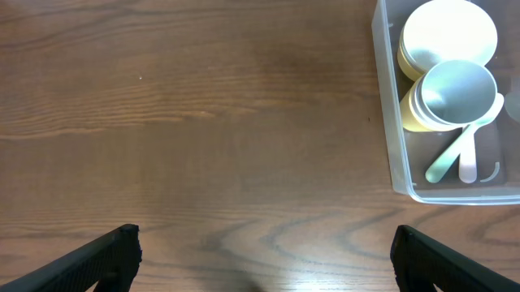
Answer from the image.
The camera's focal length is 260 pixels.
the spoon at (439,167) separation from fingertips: 40 cm.
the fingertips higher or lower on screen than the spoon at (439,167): Lower.
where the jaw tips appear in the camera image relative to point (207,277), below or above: Above.
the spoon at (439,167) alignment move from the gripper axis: 27 cm to the right, 13 cm down.
